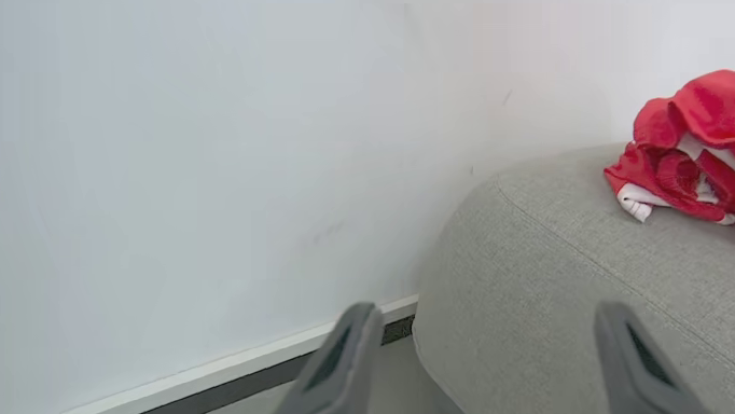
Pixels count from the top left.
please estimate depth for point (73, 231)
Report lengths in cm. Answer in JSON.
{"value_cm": 46.2}
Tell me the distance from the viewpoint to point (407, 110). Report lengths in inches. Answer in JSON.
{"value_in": 22.7}
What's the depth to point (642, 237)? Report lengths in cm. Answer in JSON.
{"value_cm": 39.7}
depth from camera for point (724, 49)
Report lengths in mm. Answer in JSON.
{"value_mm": 850}
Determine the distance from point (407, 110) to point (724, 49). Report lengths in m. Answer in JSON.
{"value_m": 0.662}
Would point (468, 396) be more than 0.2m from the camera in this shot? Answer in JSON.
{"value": true}
